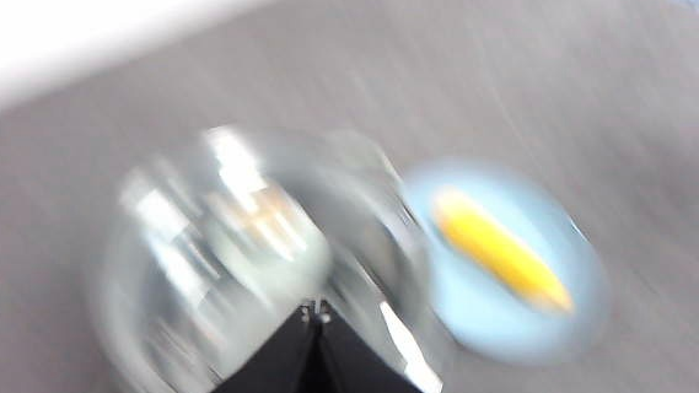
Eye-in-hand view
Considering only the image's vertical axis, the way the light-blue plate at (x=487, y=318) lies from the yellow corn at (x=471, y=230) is down.
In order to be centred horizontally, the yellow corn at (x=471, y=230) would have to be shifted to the left.
